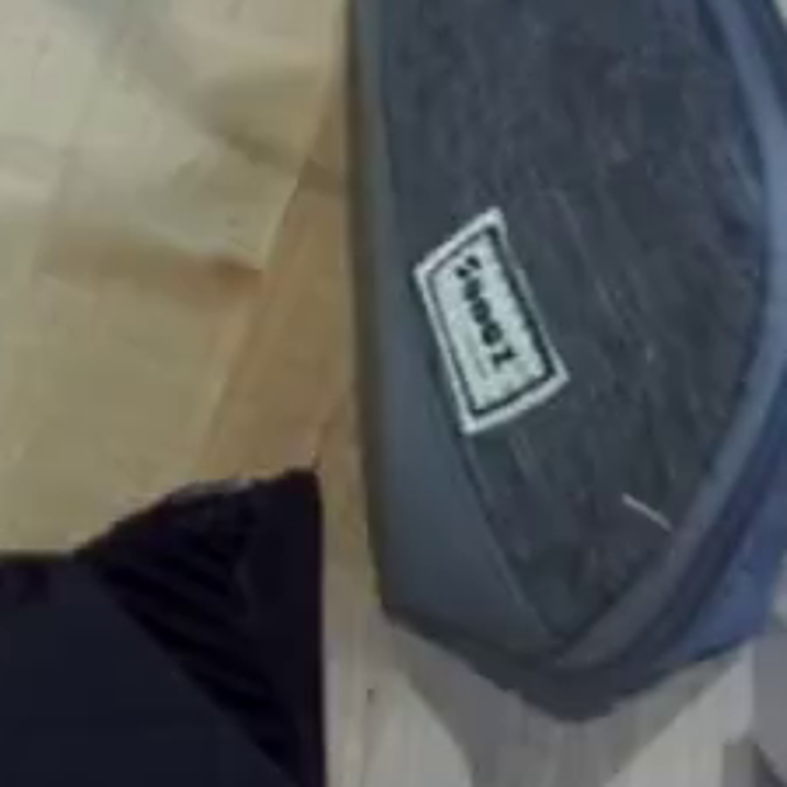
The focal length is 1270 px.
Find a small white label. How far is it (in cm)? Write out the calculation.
Pixel: (498, 358)
Opposite edges: (438, 340), (528, 303)
Size in pixels = sqrt((528 - 438)**2 + (340 - 303)**2) = 97 px
Actual size ~ 1.7 cm
Depth = focal length * actual size / size in pixels = 1270 * 1.7 / 97 = 22.3 cm
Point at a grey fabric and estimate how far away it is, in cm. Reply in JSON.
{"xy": [585, 96], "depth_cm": 20.5}
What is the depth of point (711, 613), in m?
0.209
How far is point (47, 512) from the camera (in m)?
0.233
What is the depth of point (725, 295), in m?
0.177
